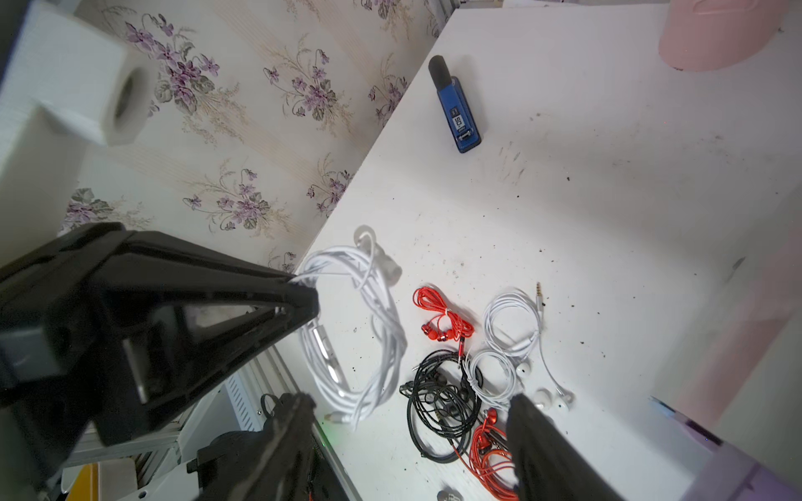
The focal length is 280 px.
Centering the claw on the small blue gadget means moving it 6.6 cm right and 9.9 cm up.
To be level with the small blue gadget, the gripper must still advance 42.1 cm.
